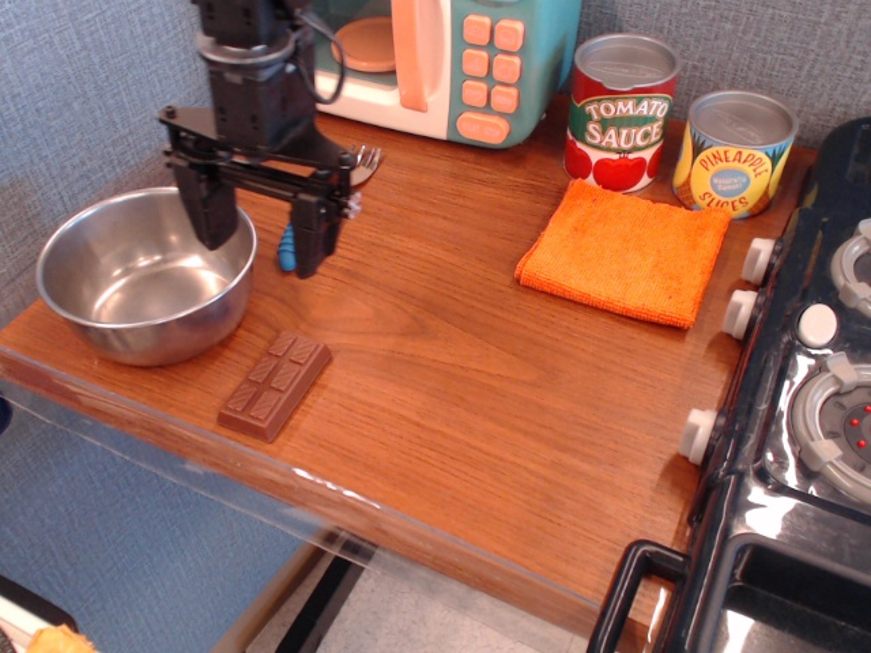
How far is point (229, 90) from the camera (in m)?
0.35
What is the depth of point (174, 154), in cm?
39.2
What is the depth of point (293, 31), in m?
0.36
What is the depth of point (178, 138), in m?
0.40
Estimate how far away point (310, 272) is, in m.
0.40
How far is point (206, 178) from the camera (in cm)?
39.4
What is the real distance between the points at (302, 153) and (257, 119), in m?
0.02
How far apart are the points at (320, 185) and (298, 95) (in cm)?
4.3
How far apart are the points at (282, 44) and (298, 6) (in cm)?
1.7
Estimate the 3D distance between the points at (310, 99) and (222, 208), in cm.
7.4
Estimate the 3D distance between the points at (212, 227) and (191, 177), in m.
0.03
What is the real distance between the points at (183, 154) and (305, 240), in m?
0.07
